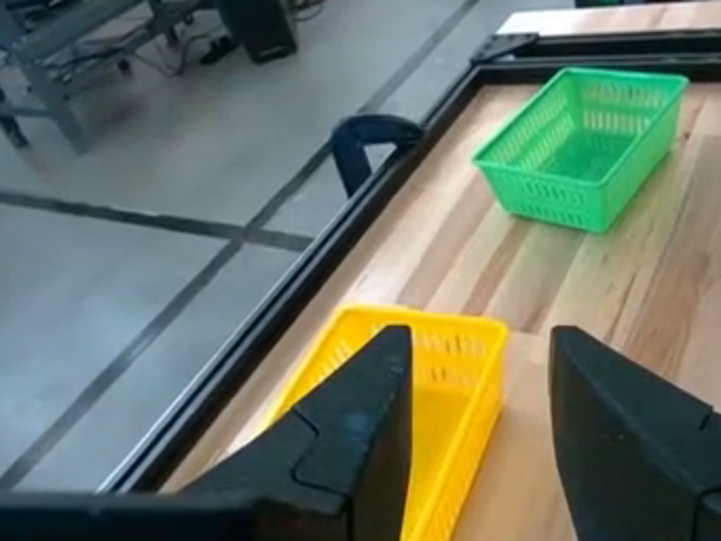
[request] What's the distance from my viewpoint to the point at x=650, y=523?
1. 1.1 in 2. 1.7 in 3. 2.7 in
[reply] 3. 2.7 in
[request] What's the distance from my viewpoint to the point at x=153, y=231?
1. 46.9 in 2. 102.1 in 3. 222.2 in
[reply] 2. 102.1 in
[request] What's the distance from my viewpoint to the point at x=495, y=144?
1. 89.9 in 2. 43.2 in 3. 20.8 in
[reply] 3. 20.8 in
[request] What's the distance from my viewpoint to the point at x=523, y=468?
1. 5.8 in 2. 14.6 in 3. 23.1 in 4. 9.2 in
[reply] 2. 14.6 in
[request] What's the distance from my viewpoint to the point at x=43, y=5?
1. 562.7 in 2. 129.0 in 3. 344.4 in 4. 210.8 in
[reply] 2. 129.0 in
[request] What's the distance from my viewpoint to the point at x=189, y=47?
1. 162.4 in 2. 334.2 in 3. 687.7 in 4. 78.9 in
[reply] 1. 162.4 in
